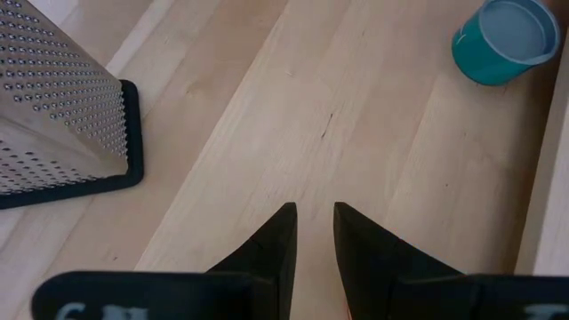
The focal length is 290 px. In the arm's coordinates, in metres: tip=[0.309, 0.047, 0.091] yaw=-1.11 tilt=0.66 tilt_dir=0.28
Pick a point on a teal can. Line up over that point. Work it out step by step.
Teal can: at (506, 40)
Spot straight below the gripper: (283, 230)
Gap right in the picture ≈ 0.167 m
Gap up in the picture ≈ 0.141 m
Picture right, in the arm's axes = (cos(yaw), sin(yaw)) = (cos(-1.11), sin(-1.11)) = (0.445, -0.896)
Picture up, in the arm's axes = (-sin(yaw), cos(yaw)) = (0.896, 0.445)
Move = gap right × picture right + gap up × picture up = 0.167 × (0.445, -0.896) + 0.141 × (0.896, 0.445) = (0.201, -0.087) m
New position = tip + move = (0.309, 0.047) + (0.201, -0.087) = (0.510, -0.040) m
Length of the move = √(0.201² + (-0.087)²) = 0.219 m
Lined up to begin with (within 0.02 m)? 0.219 ≥ 0.02, so no
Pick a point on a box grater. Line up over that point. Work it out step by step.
Box grater: at (56, 116)
Spot straight below the gripper: (283, 230)
Gap right in the picture ≈ -0.112 m
Gap up in the picture ≈ 0.042 m
Picture right, in the arm's axes = (cos(yaw), sin(yaw)) = (cos(-1.11), sin(-1.11)) = (0.445, -0.896)
Picture up, in the arm's axes = (-sin(yaw), cos(yaw)) = (0.896, 0.445)
Move = gap right × picture right + gap up × picture up = -0.112 × (0.445, -0.896) + 0.042 × (0.896, 0.445) = (-0.012, 0.119) m
New position = tip + move = (0.309, 0.047) + (-0.012, 0.119) = (0.297, 0.166) m
Length of the move = √((-0.012)² + 0.119²) = 0.120 m
Lined up to begin with (within 0.02 m)? 0.120 ≥ 0.02, so no
